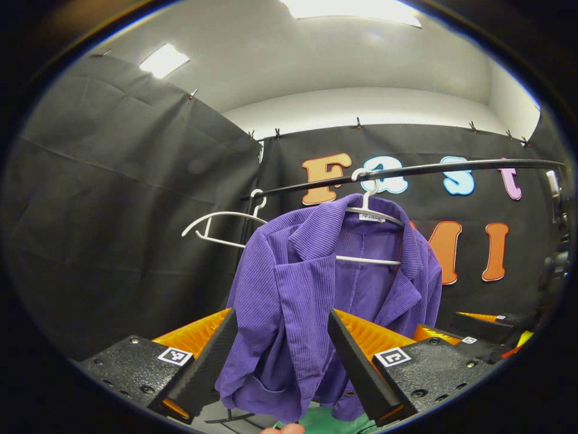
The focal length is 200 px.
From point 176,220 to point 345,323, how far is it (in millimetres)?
786

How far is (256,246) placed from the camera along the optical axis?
308 mm

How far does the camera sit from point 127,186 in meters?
0.52

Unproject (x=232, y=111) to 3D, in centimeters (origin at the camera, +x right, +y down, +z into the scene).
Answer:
(-87.6, -189.2, 251.4)

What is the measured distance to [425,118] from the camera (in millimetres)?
1196

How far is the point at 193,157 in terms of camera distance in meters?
0.81

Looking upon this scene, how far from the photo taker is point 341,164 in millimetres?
960

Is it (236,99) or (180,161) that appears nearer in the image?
(180,161)

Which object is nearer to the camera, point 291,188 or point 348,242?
point 348,242

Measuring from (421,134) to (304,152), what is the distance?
0.71m

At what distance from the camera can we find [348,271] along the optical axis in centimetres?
30.2

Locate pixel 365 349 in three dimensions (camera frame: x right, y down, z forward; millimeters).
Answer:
(43, 83, 76)

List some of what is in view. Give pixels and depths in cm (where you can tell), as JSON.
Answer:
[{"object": "black rail", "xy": [413, 171], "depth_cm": 28.9}, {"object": "purple corduroy jacket", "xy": [317, 283]}, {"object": "green mesh hamper", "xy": [335, 422]}, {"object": "white hanger", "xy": [366, 210]}]

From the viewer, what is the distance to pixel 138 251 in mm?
540

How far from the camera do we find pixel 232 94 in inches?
82.73

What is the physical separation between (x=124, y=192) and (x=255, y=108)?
2396mm

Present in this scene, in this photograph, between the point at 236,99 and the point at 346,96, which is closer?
the point at 346,96

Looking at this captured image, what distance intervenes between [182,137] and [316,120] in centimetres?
148.3
